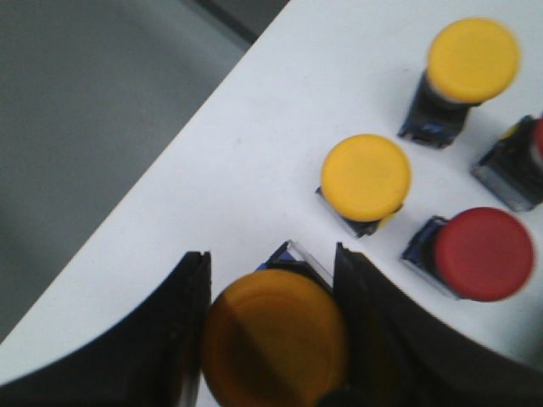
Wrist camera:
> Measured horizontally, which is nearer the right border of the photo: the yellow button seen at (366, 173) or the red button seen at (484, 253)?
The red button
> Which appears later when sweeping across the photo from right to left, the yellow button seen at (366, 173) or the red button seen at (484, 253)?
The yellow button
